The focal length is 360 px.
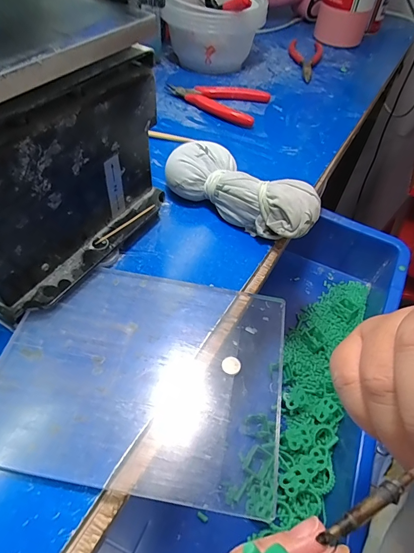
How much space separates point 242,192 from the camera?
284mm

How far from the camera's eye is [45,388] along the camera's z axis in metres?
0.211

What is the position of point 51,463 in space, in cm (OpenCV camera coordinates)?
(-8.1, 9.6, 18.8)

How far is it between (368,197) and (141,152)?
88.2 centimetres

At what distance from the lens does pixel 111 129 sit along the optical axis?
0.752 ft

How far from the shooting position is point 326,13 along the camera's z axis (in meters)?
0.566

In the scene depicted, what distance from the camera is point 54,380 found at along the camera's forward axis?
8.48 inches

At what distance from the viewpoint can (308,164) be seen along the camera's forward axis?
1.223 ft

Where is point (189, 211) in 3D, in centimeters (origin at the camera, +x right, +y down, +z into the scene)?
(-1.6, -5.7, 31.8)

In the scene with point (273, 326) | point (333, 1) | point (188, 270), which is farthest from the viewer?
point (333, 1)

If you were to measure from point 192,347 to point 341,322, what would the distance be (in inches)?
9.49

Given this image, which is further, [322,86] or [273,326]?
[322,86]

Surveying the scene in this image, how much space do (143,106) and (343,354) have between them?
0.661ft

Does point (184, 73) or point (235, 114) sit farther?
point (184, 73)

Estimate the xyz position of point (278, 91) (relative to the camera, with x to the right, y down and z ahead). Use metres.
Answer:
(0.092, -0.237, 0.463)

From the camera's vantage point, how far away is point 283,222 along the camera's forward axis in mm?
280

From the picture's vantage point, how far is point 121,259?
281 mm

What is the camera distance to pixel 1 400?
20.6cm

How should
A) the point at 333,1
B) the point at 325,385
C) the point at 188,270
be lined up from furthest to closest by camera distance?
the point at 333,1 → the point at 325,385 → the point at 188,270

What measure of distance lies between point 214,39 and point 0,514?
491 mm

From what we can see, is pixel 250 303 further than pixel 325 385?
No

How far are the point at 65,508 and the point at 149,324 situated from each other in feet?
0.356

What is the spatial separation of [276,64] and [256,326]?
1.435ft
